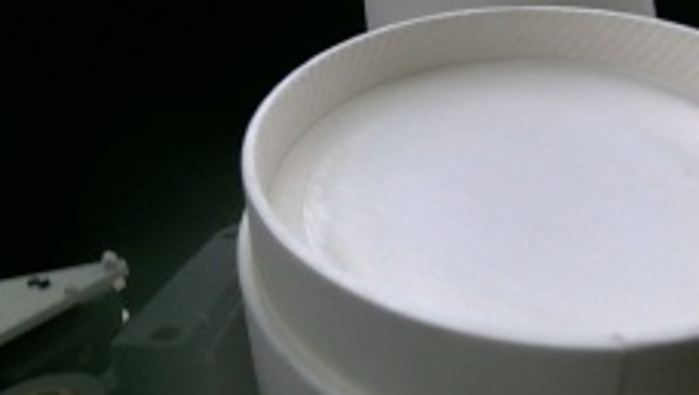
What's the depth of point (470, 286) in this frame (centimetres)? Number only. 7.0
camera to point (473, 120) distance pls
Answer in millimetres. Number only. 92
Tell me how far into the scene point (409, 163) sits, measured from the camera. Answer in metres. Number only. 0.087
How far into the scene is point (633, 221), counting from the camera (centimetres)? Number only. 7.3
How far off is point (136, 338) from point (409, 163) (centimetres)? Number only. 3.8
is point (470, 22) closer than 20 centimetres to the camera Yes.
